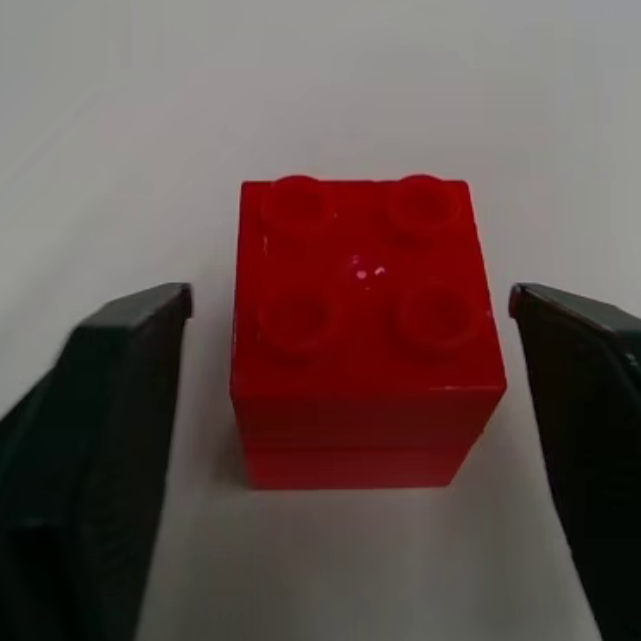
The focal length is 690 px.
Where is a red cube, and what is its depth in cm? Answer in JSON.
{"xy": [371, 378], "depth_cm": 7.9}
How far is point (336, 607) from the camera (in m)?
0.093
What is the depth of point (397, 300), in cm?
8.3
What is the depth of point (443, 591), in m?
0.094
